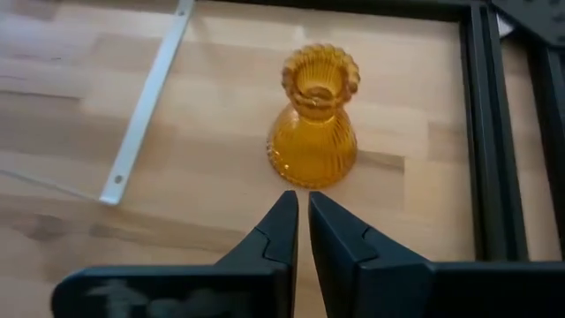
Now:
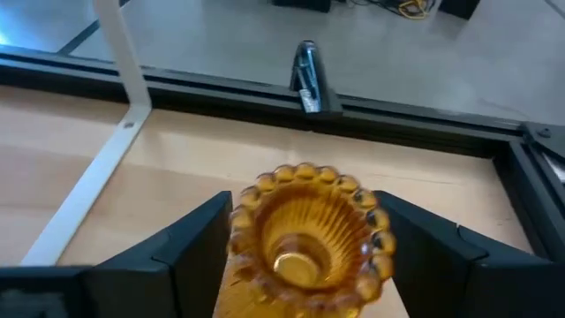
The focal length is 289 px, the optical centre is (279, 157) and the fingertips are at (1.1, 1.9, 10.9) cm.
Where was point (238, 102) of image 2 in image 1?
out of view
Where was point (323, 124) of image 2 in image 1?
[323, 2]
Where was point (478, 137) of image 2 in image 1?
[448, 4]
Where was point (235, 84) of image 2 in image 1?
out of view
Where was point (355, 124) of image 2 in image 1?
[347, 0]
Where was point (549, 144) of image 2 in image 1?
[502, 5]
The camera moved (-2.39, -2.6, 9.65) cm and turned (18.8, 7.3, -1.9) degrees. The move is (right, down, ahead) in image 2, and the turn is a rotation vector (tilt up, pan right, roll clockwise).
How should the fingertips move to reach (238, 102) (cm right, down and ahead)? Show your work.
Match in image 1: out of view, so can't triangulate
Estimated depth ≈ 20.5 cm
Right of the camera = (x − centre x) × depth ÷ focal length = (238 − 279) × 20.5 ÷ 289 = -2.9 cm
Down from the camera = (y − centre y) × depth ÷ focal length = (102 − 157) × 20.5 ÷ 289 = -3.9 cm
Offset = (right, down, depth) − fingertips = (-2.9, -3.9, 20.5) − (1.1, 1.9, 10.9) = (-4.0, -5.8, 9.6) cm
Would the fingertips close on that exact spot? no
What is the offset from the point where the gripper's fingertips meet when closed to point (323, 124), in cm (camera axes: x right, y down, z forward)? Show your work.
Match in image 1: (323, 2)
Lens distortion: small
Corrected for the turn = (323, 2) rotated by (-18.8, -7.3, 1.9) degrees = (286, 111)
Parallax in x = 286 − 323 = -37 px
Pixels from centre = 286 − 279 = 7 px
Depth = (focal length × move right − pixels from centre × move ahead) ÷ parallax = (289 × (-2.39) − 7 × 9.65) ÷ (-37) = (-690.71 − 67.55) ÷ (-37) = -758.26 ÷ (-37) = 20.5 cm
Right of the camera = (x − centre x) × depth ÷ focal length = (323 − 279) × 20.5 ÷ 289 = 3.1 cm
Down from the camera = (y − centre y) × depth ÷ focal length = (124 − 157) × 20.5 ÷ 289 = -2.3 cm
Offset = (right, down, depth) − fingertips = (3.1, -2.3, 20.5) − (1.1, 1.9, 10.9) = (2.0, -4.2, 9.6) cm
Would the fingertips close on that exact spot? no
